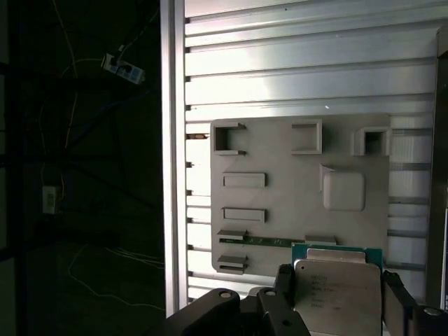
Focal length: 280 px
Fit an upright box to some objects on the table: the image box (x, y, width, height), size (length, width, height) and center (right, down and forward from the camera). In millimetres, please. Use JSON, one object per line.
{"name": "gray plastic board", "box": [211, 114, 179, 162], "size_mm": [208, 196, 138], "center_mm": [69, 40, 279]}

